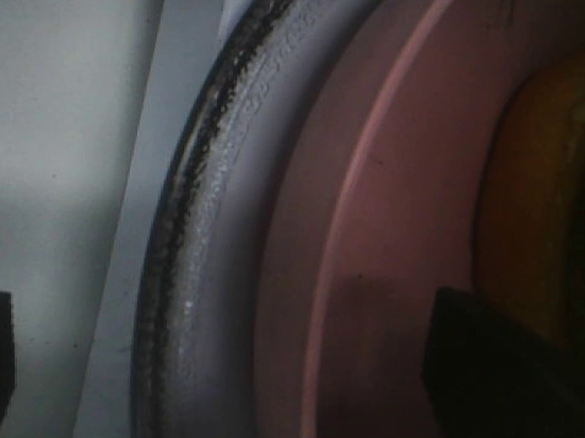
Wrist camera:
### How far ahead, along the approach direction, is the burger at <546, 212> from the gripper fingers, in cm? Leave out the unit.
4.8

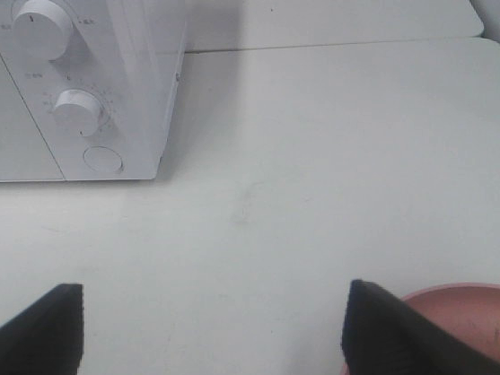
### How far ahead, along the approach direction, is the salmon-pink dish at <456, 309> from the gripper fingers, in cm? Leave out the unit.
17.2

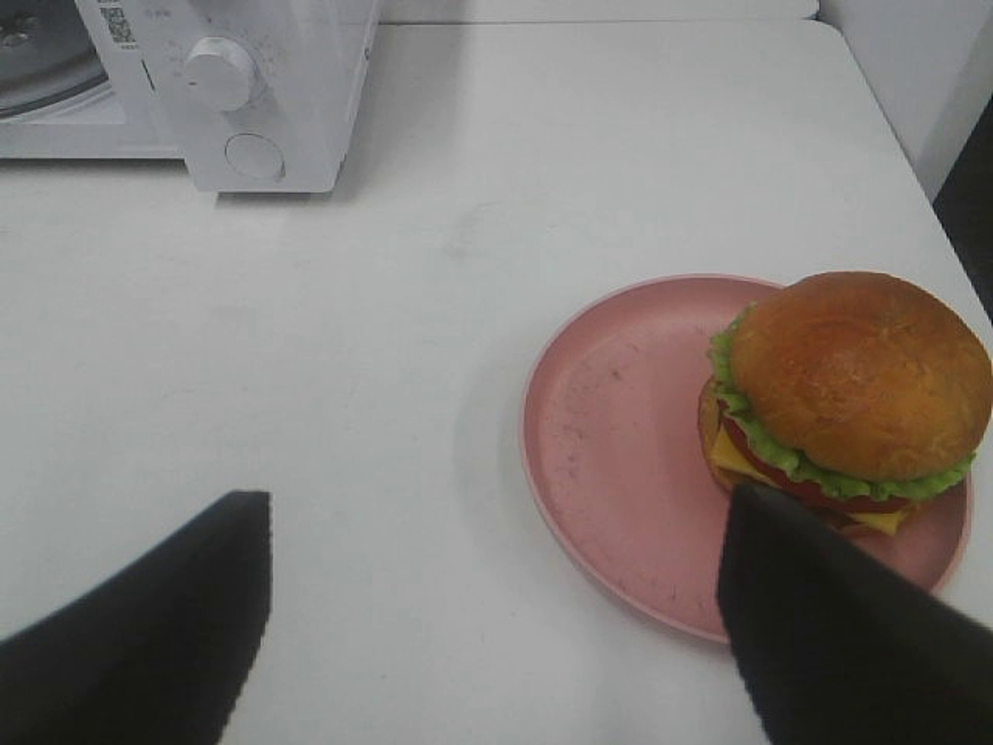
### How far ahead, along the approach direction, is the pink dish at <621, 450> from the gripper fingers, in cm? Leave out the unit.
25.0

